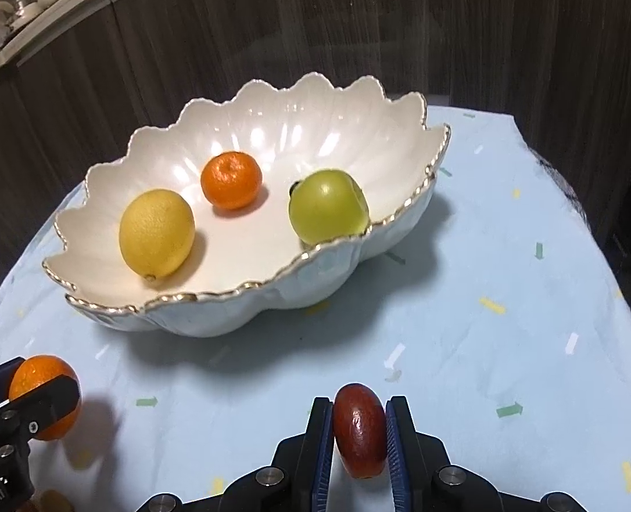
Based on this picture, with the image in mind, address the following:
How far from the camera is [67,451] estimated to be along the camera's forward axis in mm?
154

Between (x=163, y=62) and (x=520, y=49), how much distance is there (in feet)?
2.02

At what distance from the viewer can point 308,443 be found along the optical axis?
0.265 feet

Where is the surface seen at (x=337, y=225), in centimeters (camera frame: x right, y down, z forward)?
(1.2, -1.7, 19.7)

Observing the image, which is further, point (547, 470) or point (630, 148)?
point (630, 148)

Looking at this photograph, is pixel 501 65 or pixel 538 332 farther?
pixel 501 65

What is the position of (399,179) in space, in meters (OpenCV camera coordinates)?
(0.054, -0.052, 0.229)

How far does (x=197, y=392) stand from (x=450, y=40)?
587mm

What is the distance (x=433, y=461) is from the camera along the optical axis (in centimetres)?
7.3

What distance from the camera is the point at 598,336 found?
0.14 m

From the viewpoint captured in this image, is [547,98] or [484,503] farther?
[547,98]

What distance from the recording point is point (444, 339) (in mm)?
168

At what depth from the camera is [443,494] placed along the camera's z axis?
60 mm

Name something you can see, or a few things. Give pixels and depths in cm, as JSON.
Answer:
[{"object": "dark red oval fruit", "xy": [361, 431], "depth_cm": 9.9}]

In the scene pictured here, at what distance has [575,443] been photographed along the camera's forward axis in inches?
4.39

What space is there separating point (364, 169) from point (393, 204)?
6.5cm

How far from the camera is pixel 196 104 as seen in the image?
325 millimetres

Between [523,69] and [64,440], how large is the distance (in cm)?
72.6
